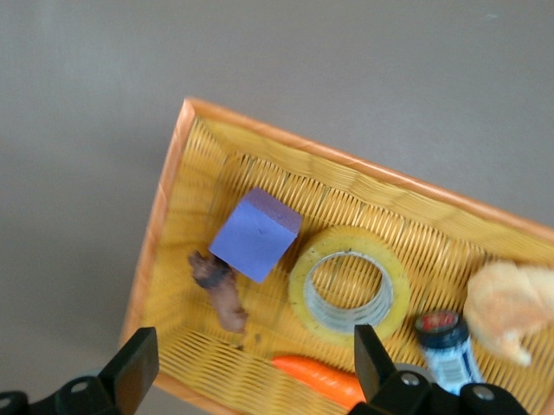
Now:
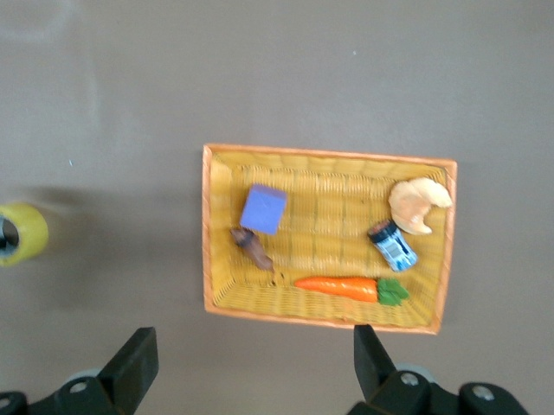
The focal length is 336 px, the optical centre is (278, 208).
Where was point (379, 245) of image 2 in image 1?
[429, 354]
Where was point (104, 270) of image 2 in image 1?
[9, 243]
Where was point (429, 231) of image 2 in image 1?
[527, 362]
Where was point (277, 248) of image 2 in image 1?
[262, 296]
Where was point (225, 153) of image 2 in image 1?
[218, 123]
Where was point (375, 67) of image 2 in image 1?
[520, 50]
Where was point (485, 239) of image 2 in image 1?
out of view
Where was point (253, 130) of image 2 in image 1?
[279, 101]
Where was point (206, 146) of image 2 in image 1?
[188, 102]
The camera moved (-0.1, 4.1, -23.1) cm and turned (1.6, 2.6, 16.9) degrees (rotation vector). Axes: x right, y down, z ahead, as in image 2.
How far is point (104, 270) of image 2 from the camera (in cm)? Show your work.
Same point in image 1: (9, 243)
Lens distortion: small
Corrected for the turn = (9, 243) rotated by (-1.6, -2.6, -16.9) degrees = (6, 336)
Shift in x = 6 - 104 = -98 px
Pixels from centre = 6 - 278 = -272 px
Depth = (focal length × move right - pixels from centre × move ahead) / shift = (336 × (-0.1) - (-272) × (-23.1)) / (-98) = (-33.6 - 6283.2) / (-98) = -6316.8 / (-98) = 64.5 cm
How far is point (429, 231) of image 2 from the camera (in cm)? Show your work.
Same point in image 1: (527, 362)
Lens distortion: small
Corrected for the turn = (527, 362) rotated by (-1.6, -2.6, -16.9) degrees = (541, 292)
Shift in x = 541 - 429 = 112 px
Pixels from centre = 541 - 278 = 263 px
Depth = (focal length × move right - pixels from centre × move ahead) / shift = (336 × (-0.1) - 263 × (-23.1)) / 112 = (-33.6 - (-6075.3)) / 112 = 6041.7 / 112 = 53.9 cm
